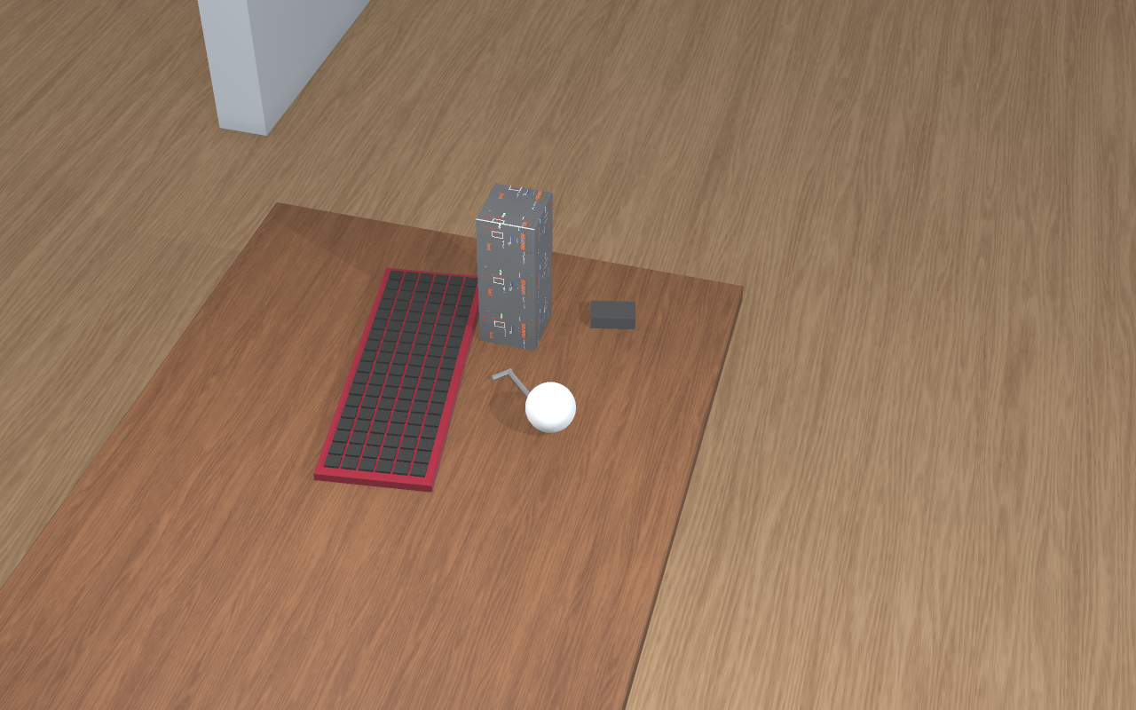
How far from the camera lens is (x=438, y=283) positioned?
1.81 m

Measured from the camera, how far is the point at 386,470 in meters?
1.57

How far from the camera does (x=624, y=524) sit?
153.9cm

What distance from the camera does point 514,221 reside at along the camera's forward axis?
1628mm

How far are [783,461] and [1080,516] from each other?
488mm

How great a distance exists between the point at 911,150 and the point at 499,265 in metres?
1.74

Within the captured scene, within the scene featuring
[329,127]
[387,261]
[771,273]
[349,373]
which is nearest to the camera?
[349,373]

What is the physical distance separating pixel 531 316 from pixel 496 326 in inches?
1.97

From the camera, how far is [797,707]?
6.887 feet

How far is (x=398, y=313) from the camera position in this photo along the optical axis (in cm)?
176.2

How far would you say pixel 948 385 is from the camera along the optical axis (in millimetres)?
2607

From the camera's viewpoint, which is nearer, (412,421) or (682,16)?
(412,421)

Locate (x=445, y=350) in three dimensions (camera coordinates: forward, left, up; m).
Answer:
(1.719, 0.145, 0.006)

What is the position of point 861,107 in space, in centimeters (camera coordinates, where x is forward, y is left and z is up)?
(328.2, -66.1, 55.7)

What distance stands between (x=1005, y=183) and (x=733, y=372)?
86.4cm

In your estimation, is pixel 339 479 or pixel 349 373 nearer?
pixel 339 479

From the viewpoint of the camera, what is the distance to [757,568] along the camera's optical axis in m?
2.29
